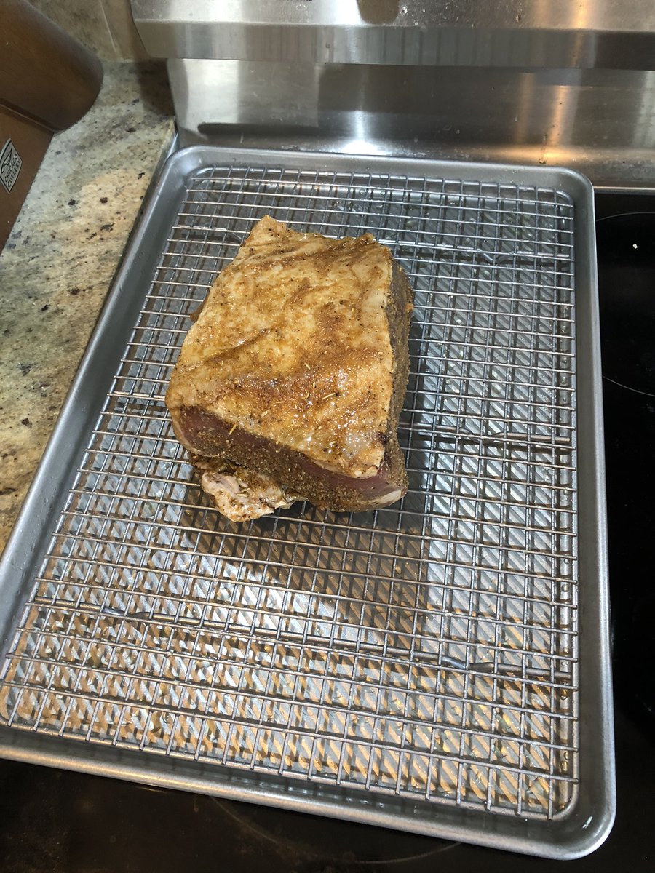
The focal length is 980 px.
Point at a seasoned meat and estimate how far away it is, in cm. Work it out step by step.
Pixel: (300, 367)
Opposite edges: (292, 231), (315, 503)
Size in the image = √((315 - 292)² + (503 - 231)²) = 273 px
Real size ≈ 19.0 cm
Distance = focal length · real size / size in the image = 980 · 19.0 / 273 = 68.2 cm
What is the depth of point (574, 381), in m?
0.77
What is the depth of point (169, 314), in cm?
82.0
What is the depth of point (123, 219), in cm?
90.9
